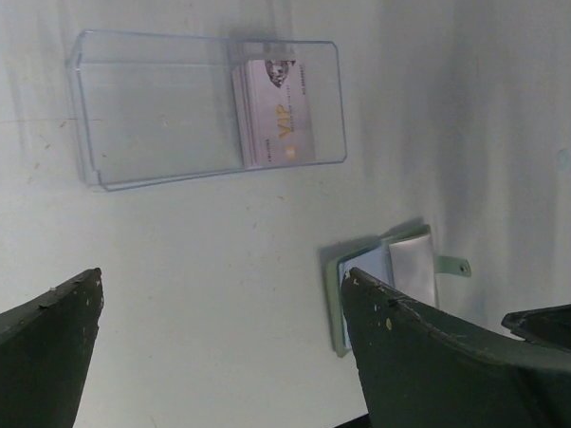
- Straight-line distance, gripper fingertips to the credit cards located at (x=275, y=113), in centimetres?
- 22.1cm
